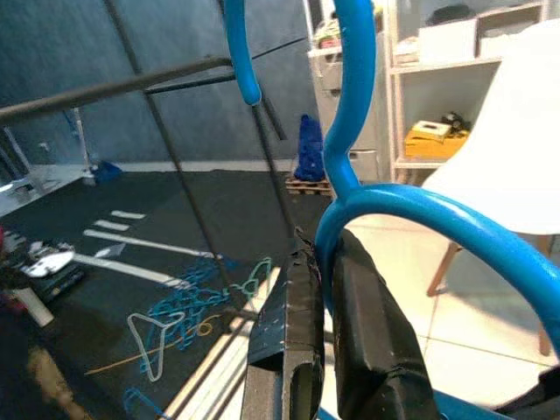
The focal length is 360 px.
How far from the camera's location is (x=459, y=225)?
0.065 metres

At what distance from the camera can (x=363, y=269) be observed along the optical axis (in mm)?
79

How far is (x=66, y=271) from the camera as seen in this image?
58.71 inches

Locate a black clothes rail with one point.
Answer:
[113,90]

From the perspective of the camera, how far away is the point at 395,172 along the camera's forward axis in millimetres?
1541

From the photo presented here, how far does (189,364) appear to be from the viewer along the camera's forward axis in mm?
1048

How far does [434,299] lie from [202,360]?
71.6 centimetres

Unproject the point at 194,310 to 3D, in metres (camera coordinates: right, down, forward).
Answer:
(-0.312, 0.351, 1.231)

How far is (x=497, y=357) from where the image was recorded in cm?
87.0

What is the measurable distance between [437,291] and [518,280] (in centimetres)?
112.9

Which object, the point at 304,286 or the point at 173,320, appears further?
the point at 173,320

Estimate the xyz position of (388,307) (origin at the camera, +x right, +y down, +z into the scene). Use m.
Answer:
(0.021, 0.020, 0.071)

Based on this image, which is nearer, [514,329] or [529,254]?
[529,254]

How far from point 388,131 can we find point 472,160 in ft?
2.063

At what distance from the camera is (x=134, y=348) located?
113.6 centimetres

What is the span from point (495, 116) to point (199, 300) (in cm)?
109.9

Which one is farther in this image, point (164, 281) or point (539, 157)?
point (164, 281)

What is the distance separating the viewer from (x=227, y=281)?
1011 millimetres
